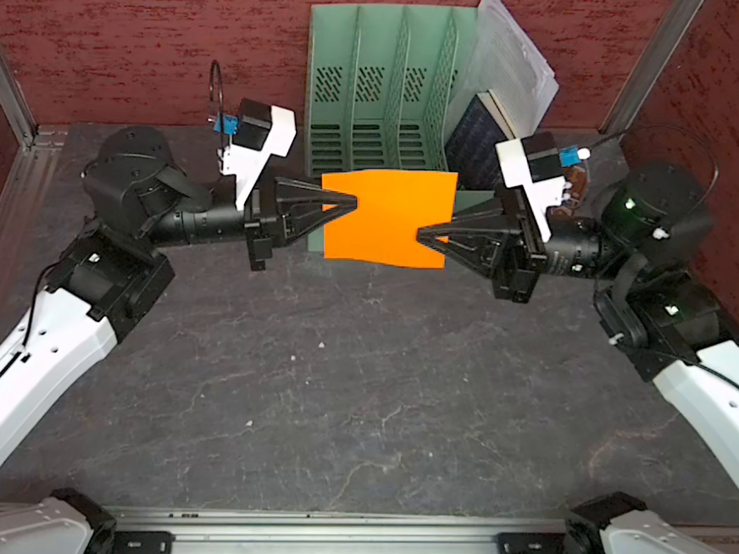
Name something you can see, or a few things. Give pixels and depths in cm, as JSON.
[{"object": "white paper sheets", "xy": [499, 59], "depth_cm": 100.8}]
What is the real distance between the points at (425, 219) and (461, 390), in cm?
44.5
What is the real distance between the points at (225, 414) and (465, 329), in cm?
39.1
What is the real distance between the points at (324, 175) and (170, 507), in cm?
53.5
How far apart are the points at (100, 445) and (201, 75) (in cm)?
66.1
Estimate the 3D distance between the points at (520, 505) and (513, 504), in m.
0.009
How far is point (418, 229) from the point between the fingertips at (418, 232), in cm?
0.3
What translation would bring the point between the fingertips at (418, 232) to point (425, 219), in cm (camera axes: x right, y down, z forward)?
0.5, -1.2, -0.8
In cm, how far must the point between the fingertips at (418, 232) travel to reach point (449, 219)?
3.2
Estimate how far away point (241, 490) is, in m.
0.816
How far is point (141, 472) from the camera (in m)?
0.827
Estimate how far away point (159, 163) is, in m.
0.481
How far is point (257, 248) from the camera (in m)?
0.530
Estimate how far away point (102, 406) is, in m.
0.883
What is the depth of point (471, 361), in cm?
92.9
